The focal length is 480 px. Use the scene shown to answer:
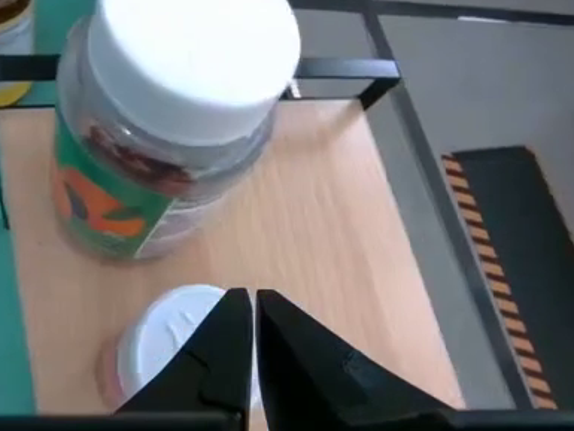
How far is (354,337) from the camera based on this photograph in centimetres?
23.4

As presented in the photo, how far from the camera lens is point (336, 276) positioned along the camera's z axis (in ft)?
0.79

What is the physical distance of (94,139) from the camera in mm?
121

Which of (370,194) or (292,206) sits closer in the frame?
(292,206)

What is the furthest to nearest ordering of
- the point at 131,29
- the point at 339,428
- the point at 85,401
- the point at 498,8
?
the point at 498,8
the point at 85,401
the point at 131,29
the point at 339,428

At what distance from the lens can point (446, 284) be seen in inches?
59.55

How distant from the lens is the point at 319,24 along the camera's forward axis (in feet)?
5.37

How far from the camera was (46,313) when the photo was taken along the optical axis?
176mm

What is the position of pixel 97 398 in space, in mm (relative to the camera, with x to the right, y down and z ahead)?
(-71, 70, 173)

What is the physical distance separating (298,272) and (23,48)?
0.23 m

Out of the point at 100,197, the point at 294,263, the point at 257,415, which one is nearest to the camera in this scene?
the point at 100,197

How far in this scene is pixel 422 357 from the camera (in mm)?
247

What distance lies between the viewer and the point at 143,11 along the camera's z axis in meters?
0.11

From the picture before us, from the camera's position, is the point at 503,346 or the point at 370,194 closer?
the point at 370,194

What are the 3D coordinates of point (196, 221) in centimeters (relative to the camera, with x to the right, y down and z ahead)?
(-3.1, 0.2, 16.3)

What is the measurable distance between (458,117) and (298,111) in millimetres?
1659

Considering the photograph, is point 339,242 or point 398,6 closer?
point 339,242

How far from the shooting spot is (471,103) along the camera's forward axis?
1854mm

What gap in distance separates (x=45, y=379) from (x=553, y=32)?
2.56 meters

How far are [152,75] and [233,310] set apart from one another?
0.176 ft

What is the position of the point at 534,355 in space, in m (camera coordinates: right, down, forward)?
(0.739, 0.426, 1.568)

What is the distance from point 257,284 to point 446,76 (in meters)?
1.80

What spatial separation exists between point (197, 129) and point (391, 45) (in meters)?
1.78
